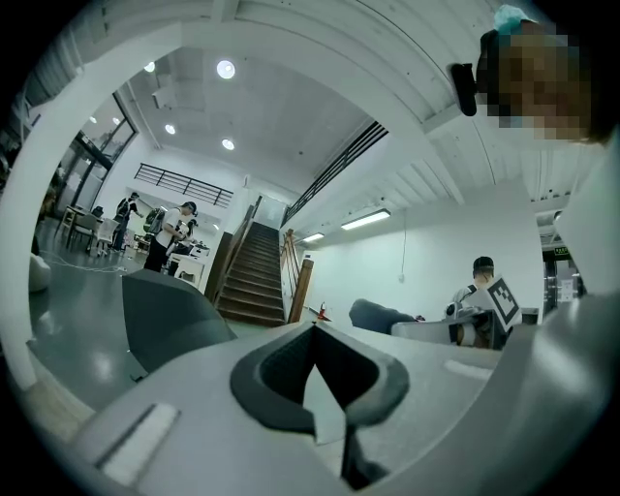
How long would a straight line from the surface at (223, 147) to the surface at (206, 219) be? 3.27 m
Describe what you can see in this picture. A fisheye view shows a large white indoor space with a brown staircase, upper-level railings, ceiling lights, grey furniture and several people, one of them beside a board with a black-and-white marker and another close to the camera with a pixelated face.
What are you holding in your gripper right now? Nothing that can be seen.
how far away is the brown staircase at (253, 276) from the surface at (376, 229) 2.89 m
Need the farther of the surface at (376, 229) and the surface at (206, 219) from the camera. the surface at (206, 219)
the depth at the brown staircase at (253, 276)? 3.08 m
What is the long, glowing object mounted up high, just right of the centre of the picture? It is a bright rectangular ceiling light.
